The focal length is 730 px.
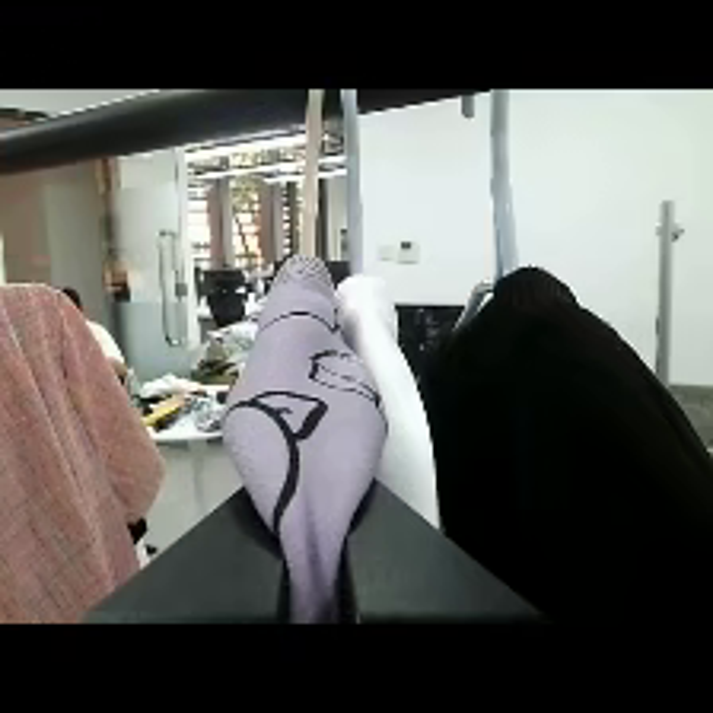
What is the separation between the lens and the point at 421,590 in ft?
0.351

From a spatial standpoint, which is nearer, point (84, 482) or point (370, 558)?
point (370, 558)

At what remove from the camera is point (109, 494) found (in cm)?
82.5

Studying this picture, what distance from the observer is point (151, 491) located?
2.909ft

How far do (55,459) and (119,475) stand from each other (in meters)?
0.139

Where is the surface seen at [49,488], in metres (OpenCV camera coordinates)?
(-0.252, 0.092, 0.706)

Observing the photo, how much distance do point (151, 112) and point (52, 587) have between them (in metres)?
0.503

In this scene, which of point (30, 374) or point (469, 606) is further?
point (30, 374)

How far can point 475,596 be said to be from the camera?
10.6cm

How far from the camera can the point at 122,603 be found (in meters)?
0.098

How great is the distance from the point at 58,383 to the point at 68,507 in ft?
0.409

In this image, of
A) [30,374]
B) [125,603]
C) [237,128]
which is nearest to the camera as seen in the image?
[125,603]

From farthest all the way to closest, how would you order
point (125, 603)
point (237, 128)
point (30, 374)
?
point (30, 374), point (237, 128), point (125, 603)

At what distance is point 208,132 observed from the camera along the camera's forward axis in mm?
350

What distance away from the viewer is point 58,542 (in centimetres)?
71.2

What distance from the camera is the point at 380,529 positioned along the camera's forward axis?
0.418 feet

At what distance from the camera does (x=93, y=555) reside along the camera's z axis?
751 millimetres

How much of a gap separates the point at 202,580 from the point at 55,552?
25.94 inches

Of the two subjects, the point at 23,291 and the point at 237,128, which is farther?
the point at 23,291

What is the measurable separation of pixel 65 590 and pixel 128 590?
0.670 meters

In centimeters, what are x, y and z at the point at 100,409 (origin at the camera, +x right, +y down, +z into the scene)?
(-22.9, 1.7, 80.0)

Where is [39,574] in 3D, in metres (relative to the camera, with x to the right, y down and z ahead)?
(-0.255, 0.171, 0.691)

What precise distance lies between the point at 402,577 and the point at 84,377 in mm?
708
